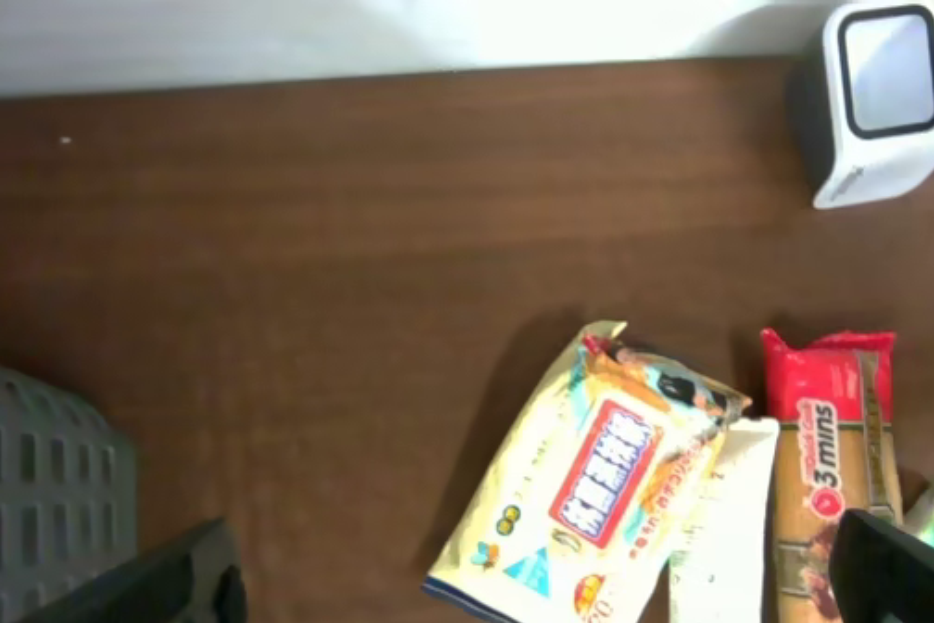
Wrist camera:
Operator: gripper to the grey basket near (21, 501): go left or go right? Tell me briefly.
Robot: The grey basket near (21, 501)? left.
Operator: How far in front of the tool tip does the grey basket near (21, 501) sit along the gripper's axis, ignoring sideways offset (metres)? Answer in a sentence.
Robot: The grey basket near (21, 501) is 0.147 m ahead.
